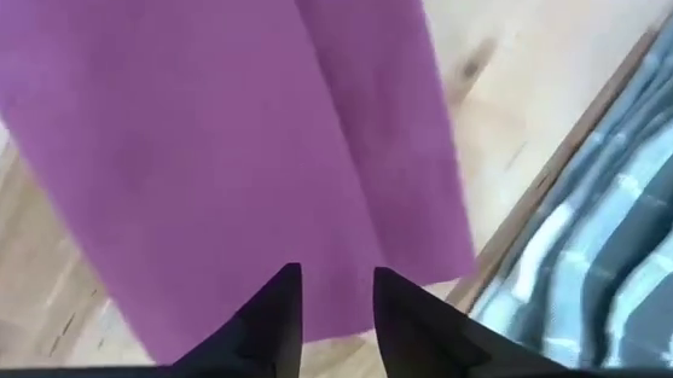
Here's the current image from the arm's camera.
1. Is 3.8 cm more than the distance from the fingertips to the pink towel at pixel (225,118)?
1. No
2. Yes
1
